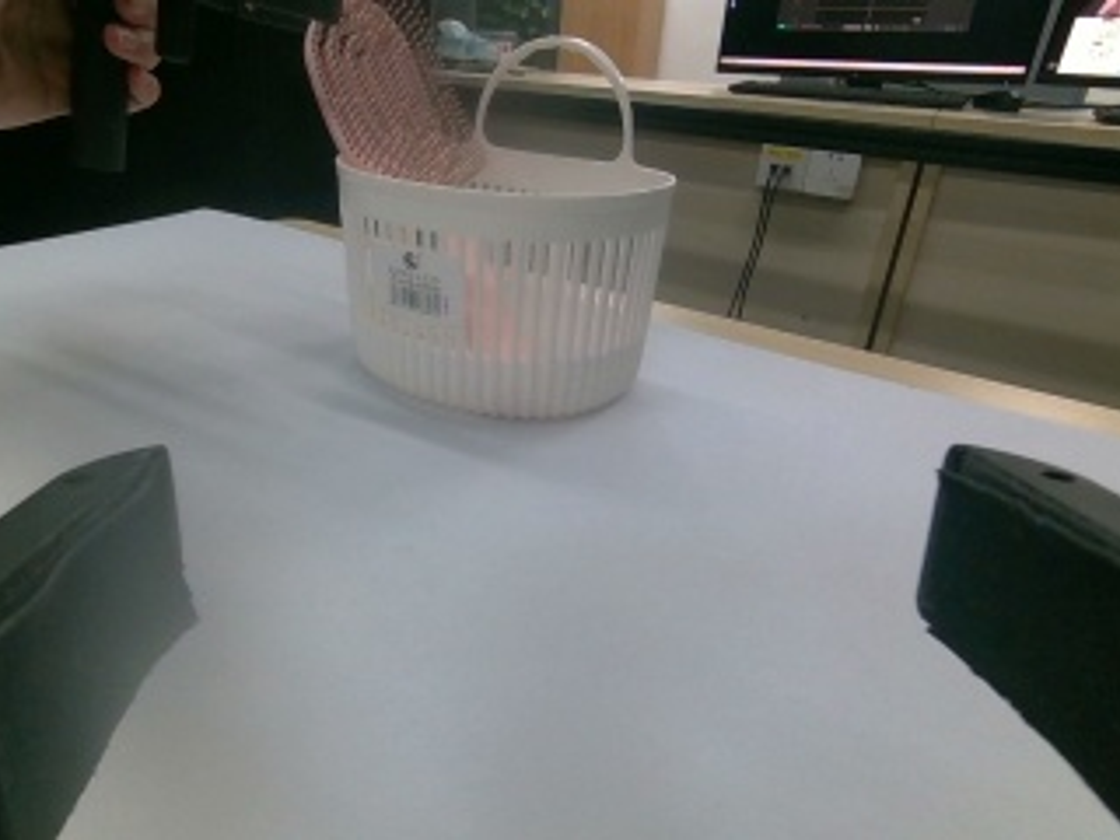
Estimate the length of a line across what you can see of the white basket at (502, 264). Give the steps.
Physical span ≈ 14.2 cm
Opposite edges: (344, 227), (666, 227)
Span in the image = 666 - 344 = 322 px
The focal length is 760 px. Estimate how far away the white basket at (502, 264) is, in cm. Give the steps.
Depth = focal length · physical span / span in the image = 760 · 14.2 / 322 = 33.5 cm
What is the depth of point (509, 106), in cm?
154.3
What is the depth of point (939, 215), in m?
1.304
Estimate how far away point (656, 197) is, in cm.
31.1
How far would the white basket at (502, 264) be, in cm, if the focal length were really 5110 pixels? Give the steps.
Depth = focal length · physical span / span in the image = 5110 · 14.2 / 322 = 225.3 cm
